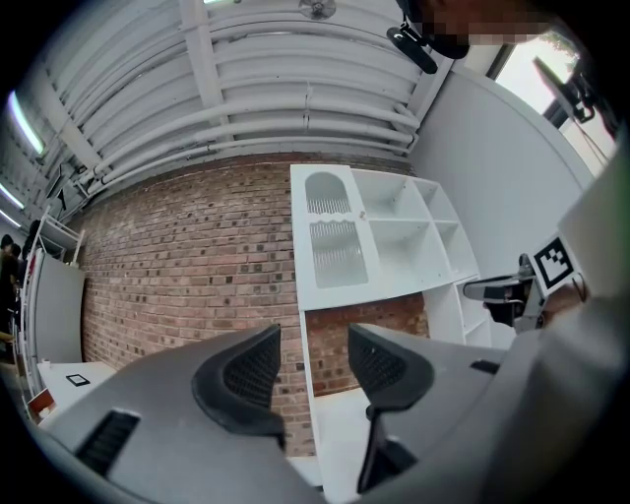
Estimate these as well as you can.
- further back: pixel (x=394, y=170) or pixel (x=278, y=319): Pixel (x=394, y=170)
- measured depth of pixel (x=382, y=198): 0.939 m
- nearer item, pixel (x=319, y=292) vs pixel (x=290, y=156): Pixel (x=319, y=292)
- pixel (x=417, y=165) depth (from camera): 1.278 m
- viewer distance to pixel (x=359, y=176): 0.754 m
